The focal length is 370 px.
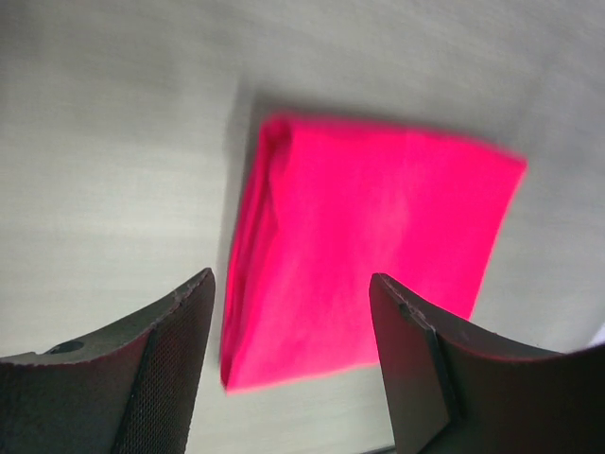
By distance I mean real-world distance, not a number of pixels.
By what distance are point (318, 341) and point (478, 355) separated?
26.0 cm

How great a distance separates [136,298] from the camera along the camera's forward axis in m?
0.259

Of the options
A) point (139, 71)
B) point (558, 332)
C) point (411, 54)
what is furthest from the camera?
point (558, 332)

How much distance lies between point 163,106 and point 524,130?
0.302 metres

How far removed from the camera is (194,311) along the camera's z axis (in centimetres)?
11.6

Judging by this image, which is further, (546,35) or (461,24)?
(546,35)

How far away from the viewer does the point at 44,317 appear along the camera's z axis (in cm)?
24.0

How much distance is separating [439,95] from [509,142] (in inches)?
3.99

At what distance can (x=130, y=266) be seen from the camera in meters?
0.246

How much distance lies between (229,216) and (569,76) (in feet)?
1.029

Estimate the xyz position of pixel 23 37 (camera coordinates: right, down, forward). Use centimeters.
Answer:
(-13.0, -8.9, 17.0)

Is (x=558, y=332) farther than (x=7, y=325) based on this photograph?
Yes

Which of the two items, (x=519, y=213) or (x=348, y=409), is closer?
(x=519, y=213)

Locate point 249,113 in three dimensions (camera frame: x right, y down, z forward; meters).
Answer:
(-0.033, -0.071, 0.228)

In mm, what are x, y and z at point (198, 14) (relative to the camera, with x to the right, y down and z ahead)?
(-55, -112, 193)

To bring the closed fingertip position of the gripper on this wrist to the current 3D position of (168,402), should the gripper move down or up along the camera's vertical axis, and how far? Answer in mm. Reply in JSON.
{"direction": "down", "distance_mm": 25}

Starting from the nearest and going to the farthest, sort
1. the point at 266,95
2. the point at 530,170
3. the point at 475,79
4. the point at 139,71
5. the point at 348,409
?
the point at 139,71 → the point at 266,95 → the point at 475,79 → the point at 530,170 → the point at 348,409

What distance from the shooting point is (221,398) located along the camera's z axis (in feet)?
1.131

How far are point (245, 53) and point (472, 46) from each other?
0.551ft

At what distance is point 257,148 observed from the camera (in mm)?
239

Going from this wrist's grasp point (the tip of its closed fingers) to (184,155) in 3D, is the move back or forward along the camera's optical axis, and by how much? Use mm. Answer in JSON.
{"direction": "forward", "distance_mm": 76}

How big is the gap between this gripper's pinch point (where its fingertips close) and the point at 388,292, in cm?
4.4

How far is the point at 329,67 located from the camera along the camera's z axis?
233mm

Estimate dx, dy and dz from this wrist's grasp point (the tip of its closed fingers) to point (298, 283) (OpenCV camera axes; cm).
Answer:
(0.0, 2.2, 12.9)

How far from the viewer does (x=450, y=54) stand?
262 mm

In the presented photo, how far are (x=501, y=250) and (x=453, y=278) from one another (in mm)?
92

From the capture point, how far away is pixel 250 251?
26.3cm
